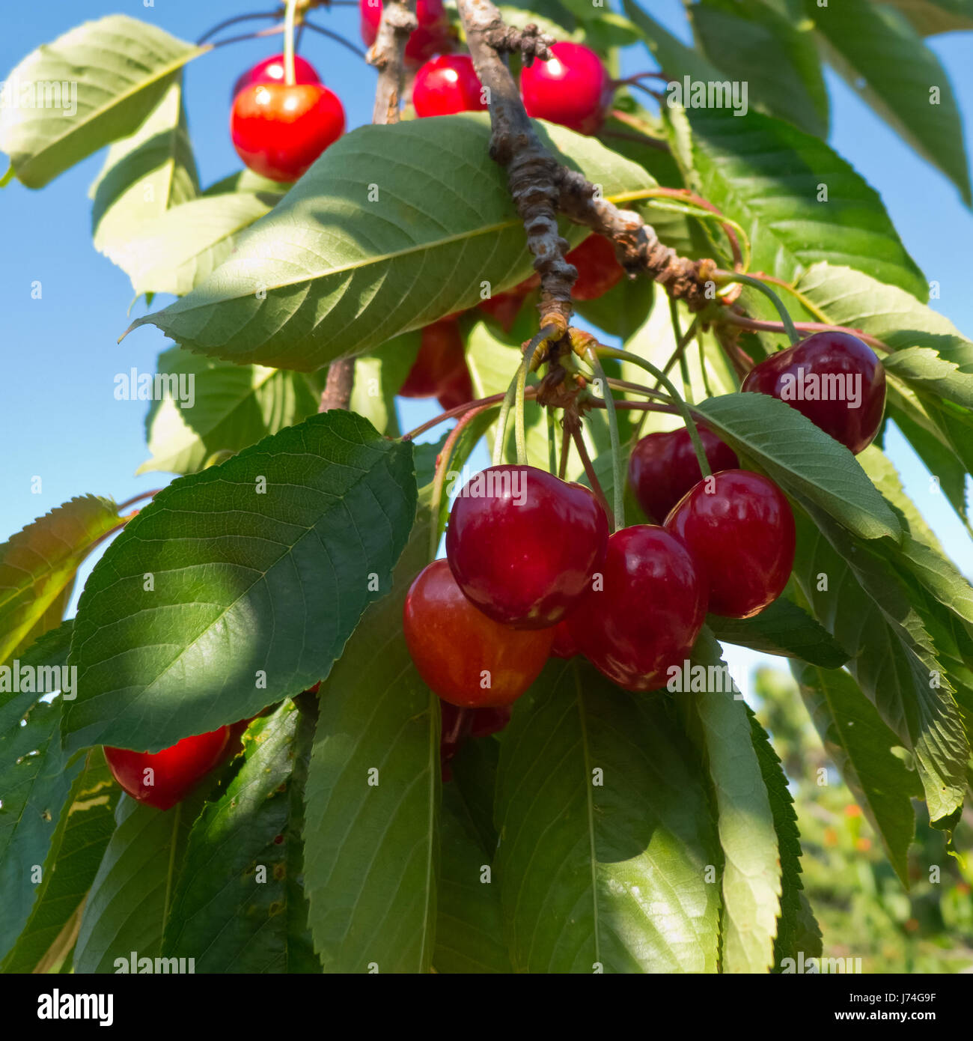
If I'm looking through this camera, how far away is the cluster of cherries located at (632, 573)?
I'd say 0.205 meters.

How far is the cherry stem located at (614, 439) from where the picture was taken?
Roughly 0.221 meters from the viewpoint.

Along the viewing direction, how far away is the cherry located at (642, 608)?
Maybe 0.202 meters.

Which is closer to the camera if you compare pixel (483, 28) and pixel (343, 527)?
Pixel (343, 527), I think.

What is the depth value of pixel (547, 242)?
Maybe 0.241 meters.

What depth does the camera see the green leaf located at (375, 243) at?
About 0.234 meters.

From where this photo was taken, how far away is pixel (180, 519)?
The depth is 0.207 meters.

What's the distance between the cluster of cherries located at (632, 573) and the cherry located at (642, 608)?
0.006 meters or so.

